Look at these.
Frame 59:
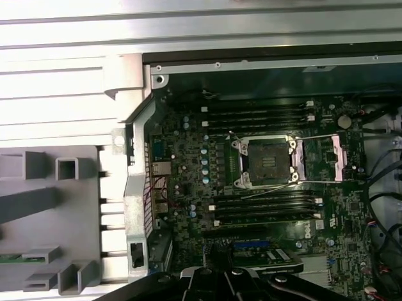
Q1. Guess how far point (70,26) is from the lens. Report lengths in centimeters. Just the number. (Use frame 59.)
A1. 38.6

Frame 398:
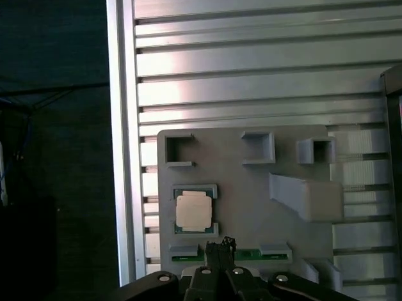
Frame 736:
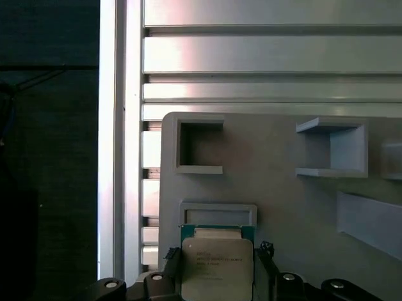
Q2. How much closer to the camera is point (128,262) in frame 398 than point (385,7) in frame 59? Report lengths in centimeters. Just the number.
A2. 5.4

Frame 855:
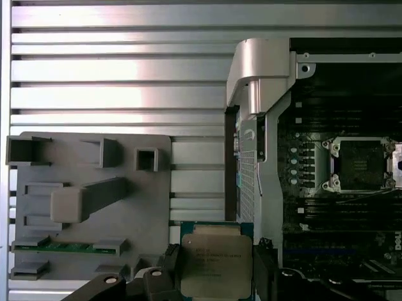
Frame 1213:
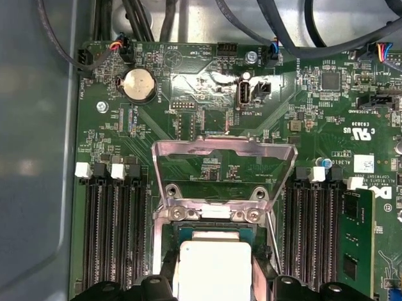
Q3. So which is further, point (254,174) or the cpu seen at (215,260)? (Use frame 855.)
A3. point (254,174)

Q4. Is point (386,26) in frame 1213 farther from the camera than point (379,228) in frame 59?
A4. No.

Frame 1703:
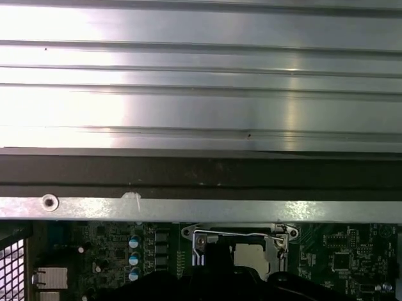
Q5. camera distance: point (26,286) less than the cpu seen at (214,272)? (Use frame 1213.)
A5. Yes.

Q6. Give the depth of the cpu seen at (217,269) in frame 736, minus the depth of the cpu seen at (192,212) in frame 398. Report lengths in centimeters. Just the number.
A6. -15.6

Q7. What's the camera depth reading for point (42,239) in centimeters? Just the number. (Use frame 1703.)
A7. 20.0

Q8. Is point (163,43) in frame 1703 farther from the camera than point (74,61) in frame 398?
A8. No.

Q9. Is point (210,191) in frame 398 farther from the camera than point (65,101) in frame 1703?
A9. Yes.

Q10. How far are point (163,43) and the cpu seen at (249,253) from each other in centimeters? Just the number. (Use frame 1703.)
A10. 20.3

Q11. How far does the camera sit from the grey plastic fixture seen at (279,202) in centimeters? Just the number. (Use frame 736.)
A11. 20.1

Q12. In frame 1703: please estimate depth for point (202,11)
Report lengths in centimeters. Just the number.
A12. 23.4

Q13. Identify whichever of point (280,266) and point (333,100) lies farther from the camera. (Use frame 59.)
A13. point (333,100)

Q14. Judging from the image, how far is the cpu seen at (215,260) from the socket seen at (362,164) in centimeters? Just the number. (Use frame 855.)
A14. 27.9

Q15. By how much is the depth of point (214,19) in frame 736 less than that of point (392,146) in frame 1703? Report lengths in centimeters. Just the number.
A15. 4.1

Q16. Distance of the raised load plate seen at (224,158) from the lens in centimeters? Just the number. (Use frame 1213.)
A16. 16.2

